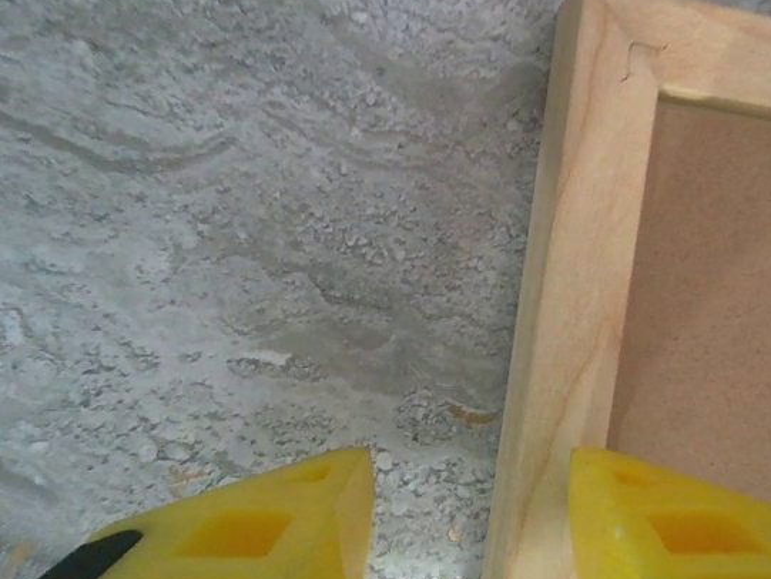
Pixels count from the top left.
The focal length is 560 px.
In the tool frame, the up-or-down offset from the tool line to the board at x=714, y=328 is 1.5 cm up.
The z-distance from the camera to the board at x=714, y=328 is 10.8 cm.
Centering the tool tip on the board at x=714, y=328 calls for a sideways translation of 4.7 cm right.
